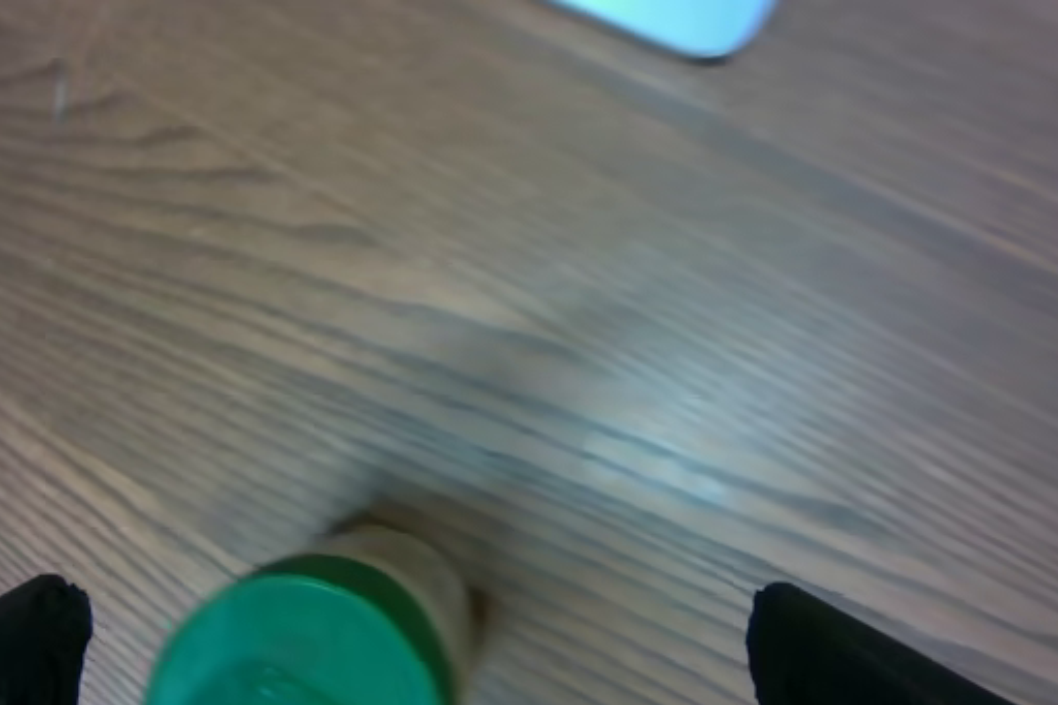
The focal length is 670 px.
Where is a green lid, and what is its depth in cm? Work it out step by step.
Pixel: (304, 662)
Opposite edges: (166, 649), (443, 649)
Size in the image = 443 - 166 = 277 px
True size ≈ 5.9 cm
Distance from the camera = focal length * true size / size in the image = 670 * 5.9 / 277 = 14.3 cm
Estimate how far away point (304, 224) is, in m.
0.239
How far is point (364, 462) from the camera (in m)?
0.226
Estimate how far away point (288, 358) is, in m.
0.233
